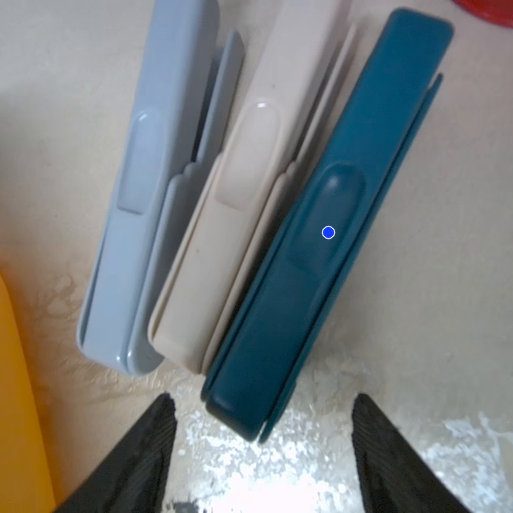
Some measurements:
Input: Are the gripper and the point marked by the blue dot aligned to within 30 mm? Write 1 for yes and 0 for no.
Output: 0
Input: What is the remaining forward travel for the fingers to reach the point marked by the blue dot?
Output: 22 mm
